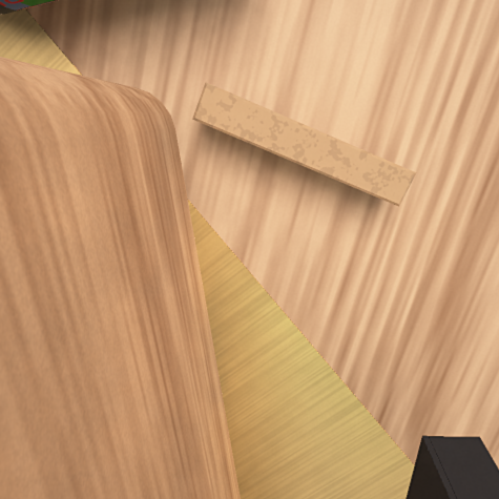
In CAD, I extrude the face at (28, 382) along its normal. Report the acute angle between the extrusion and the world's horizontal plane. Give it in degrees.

0°

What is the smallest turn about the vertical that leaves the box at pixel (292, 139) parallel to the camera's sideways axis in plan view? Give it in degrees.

22°

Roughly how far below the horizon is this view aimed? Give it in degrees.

74°

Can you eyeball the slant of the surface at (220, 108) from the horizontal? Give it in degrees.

0°

